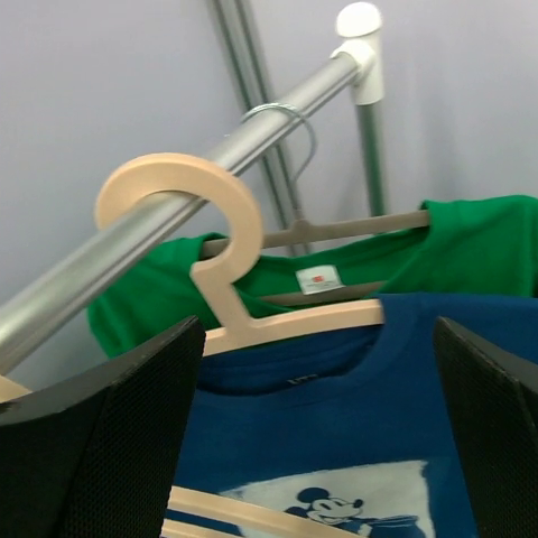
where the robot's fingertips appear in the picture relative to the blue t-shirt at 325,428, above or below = above
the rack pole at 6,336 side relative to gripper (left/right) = left
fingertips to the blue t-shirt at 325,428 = 205mm
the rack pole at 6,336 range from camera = 147mm
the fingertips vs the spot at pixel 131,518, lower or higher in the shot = higher
